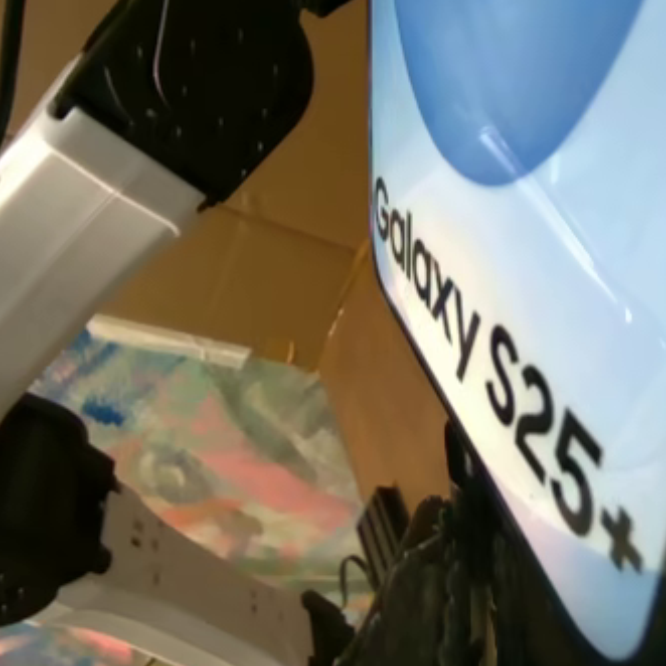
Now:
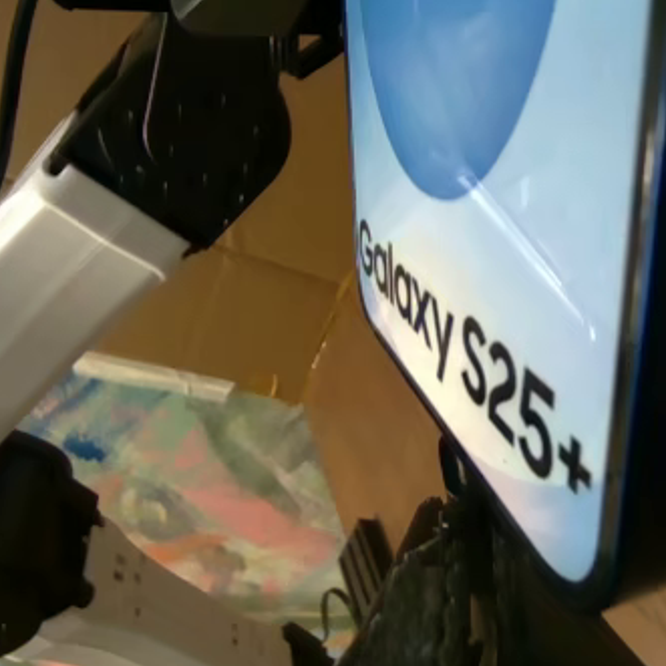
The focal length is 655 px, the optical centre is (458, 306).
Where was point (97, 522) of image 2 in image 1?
[114, 487]
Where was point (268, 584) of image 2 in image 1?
[286, 548]
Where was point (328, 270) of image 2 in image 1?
[346, 238]
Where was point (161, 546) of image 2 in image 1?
[180, 509]
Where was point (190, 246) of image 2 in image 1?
[205, 199]
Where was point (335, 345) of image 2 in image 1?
[351, 312]
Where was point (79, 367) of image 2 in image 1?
[95, 331]
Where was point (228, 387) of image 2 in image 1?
[244, 353]
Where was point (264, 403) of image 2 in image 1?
[281, 369]
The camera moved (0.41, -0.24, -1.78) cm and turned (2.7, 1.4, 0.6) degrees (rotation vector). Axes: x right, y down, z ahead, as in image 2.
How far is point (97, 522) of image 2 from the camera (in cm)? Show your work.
Same point in image 1: (114, 487)
Lens distortion: small
Without the rotation = (114, 487) rotated by (-2.7, -1.4, -0.6) degrees = (90, 527)
Parallax in x = 90 − 97 = -7 px, too small to triangulate
Estimated depth ≈ 39.5 cm
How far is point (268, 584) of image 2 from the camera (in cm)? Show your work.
Same point in image 1: (286, 548)
Lens distortion: small
Without the rotation = (286, 548) rotated by (-2.7, -1.4, -0.6) degrees = (268, 587)
Parallax in y = 587 − 584 = 3 px, too small to triangulate
Estimated depth ≈ 119.9 cm
